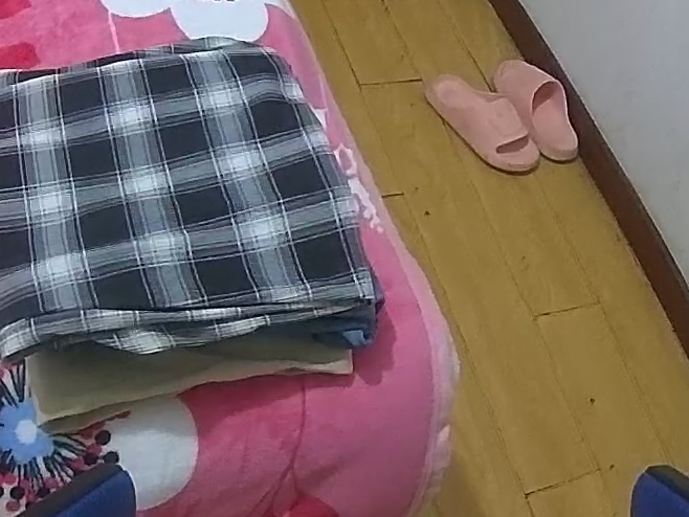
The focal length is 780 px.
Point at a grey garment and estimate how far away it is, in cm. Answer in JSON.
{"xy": [79, 382], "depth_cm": 47.9}
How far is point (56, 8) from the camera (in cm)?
70.4
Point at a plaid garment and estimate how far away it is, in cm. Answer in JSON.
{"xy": [159, 198], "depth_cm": 48.3}
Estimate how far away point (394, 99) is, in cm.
139.8
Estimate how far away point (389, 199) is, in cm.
127.8
